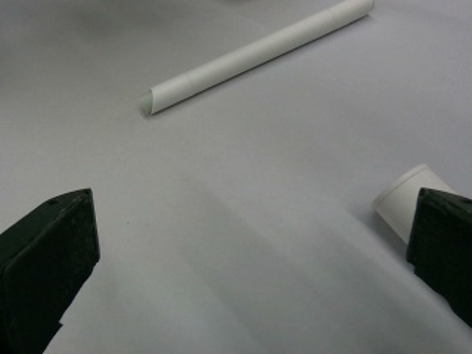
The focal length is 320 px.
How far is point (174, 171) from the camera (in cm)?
15.4
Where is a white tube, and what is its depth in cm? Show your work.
Location: (257, 55)
Edge pixels: (251, 43), (261, 64)
Apparent size = sqrt((261 - 251)^2 + (64 - 43)^2) = 23 px
Real size ≈ 1.3 cm
Distance = focal length * real size / apparent size = 320 * 1.3 / 23 = 18.1 cm
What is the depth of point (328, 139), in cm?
15.2
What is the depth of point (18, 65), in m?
0.212
